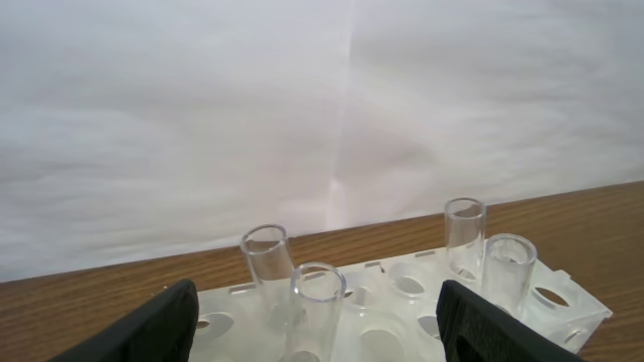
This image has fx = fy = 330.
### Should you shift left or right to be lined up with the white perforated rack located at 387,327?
Right, judging by the image.

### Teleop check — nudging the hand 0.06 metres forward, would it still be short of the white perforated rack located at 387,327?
no

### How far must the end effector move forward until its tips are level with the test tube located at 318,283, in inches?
1.7 inches along the approach axis.

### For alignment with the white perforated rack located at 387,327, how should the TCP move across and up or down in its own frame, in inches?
Shift 1.1 inches right and 1.7 inches down.

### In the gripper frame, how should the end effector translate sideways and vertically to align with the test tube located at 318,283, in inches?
Shift 0.1 inches left and 1.3 inches down.

